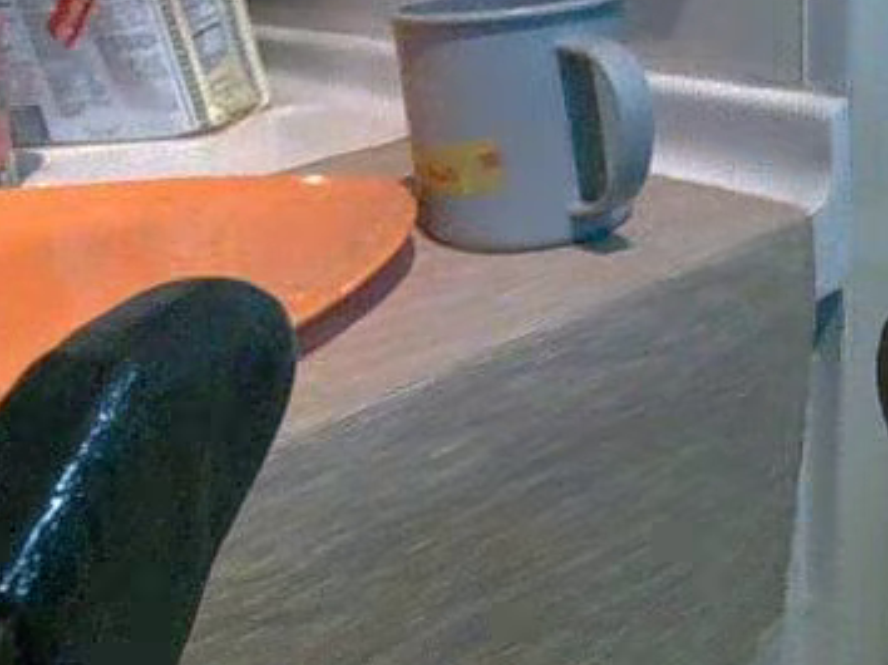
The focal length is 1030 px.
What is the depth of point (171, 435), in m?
0.077
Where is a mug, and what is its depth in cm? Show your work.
Position in the image: (528, 101)
Edges: (413, 131), (649, 97)
Size in the image = √((649 - 413)² + (131 - 97)²) = 238 px
True size ≈ 7.8 cm
Distance from the camera = focal length · true size / size in the image = 1030 · 7.8 / 238 = 33.8 cm
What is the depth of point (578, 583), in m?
0.320
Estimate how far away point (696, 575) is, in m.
0.359
